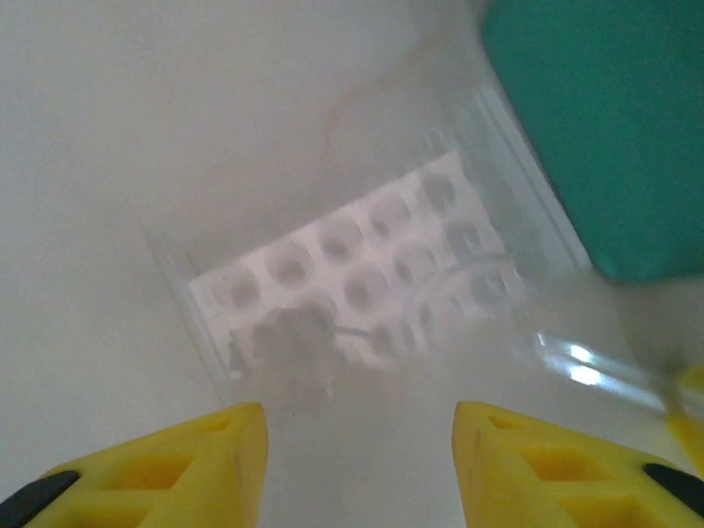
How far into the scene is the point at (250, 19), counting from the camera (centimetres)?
18.8 centimetres
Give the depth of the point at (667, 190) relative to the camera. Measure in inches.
5.6 inches
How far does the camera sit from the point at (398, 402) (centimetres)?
17.0 centimetres
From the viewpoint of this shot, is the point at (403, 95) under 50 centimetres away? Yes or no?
yes
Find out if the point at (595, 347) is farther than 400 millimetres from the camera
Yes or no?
no
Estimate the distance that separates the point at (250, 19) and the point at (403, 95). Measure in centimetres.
7.5 centimetres
